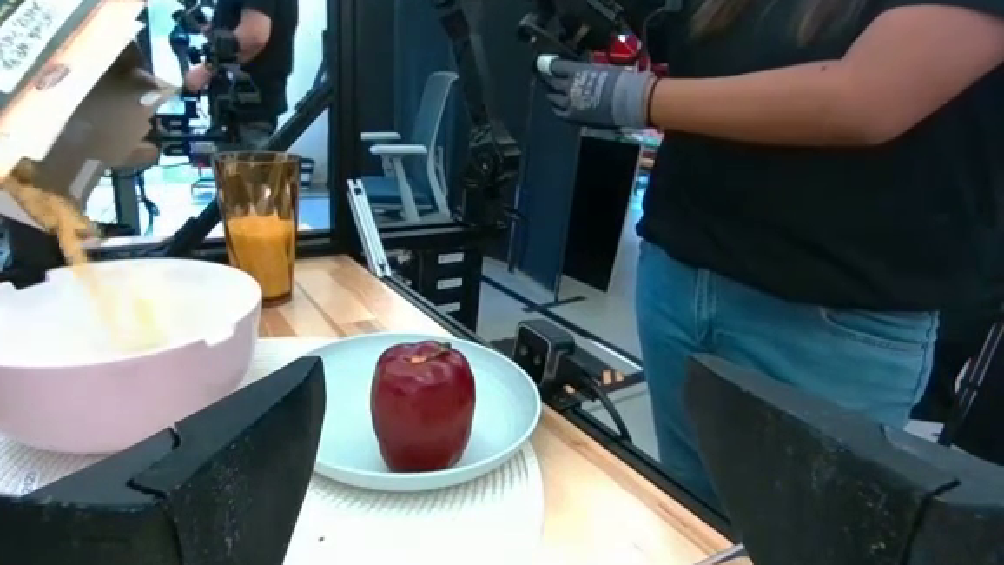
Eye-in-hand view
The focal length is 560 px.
Q: which one closer to camera, the person @ (x=796, y=159) or the apple @ (x=422, y=402)?
A: The apple.
Q: Looking at the picture, what's the actual width of the apple @ (x=422, y=402)? (in cm)
A: 6.3 centimetres.
